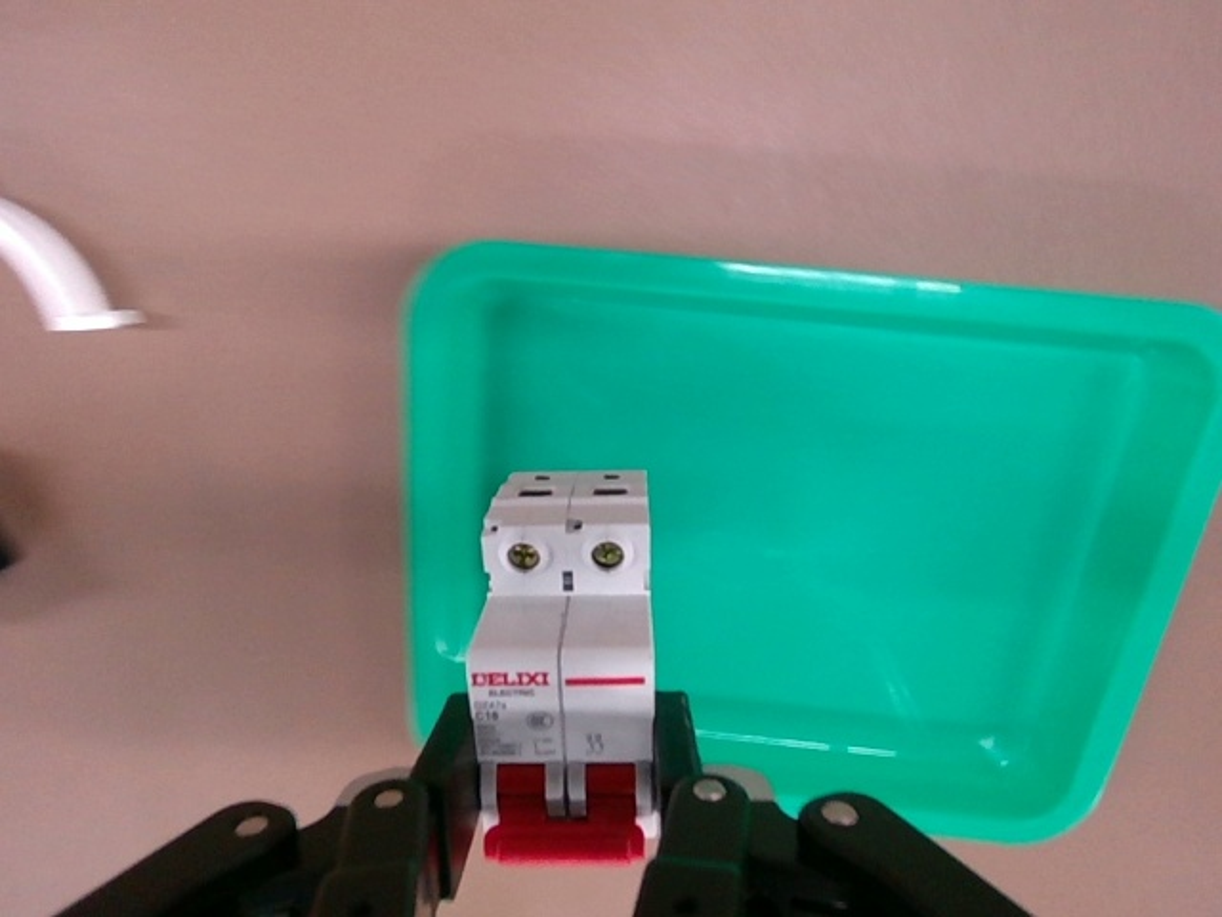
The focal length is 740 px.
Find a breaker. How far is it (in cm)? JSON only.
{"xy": [562, 686], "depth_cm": 13.8}
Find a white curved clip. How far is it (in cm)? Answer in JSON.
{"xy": [69, 297], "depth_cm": 30.6}
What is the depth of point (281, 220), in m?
0.292
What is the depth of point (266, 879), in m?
0.103
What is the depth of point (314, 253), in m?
0.295
